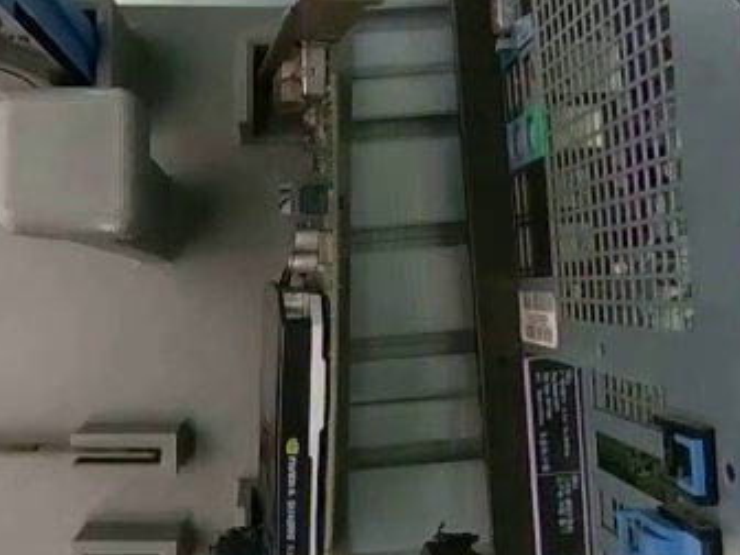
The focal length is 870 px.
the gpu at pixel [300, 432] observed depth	23.5 centimeters
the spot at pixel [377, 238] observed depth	32.0 centimeters
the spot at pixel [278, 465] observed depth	23.6 centimeters
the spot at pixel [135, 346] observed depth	30.4 centimeters
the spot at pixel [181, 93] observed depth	30.7 centimeters
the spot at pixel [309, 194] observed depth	24.3 centimeters
